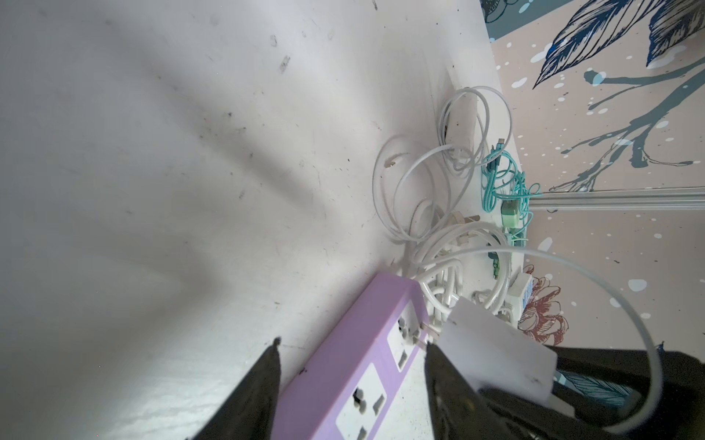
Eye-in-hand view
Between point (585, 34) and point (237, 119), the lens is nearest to point (237, 119).
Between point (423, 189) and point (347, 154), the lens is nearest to point (347, 154).
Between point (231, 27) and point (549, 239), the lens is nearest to point (231, 27).
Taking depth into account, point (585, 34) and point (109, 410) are 27.4 inches apart.
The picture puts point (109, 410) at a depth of 3.4 inches.
